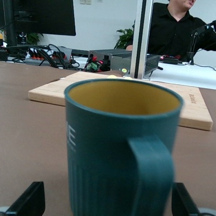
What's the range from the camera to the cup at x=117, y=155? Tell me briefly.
0.12 meters, roughly.
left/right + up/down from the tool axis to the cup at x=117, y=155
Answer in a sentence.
Shift 0.01 meters to the right and 0.04 meters up.
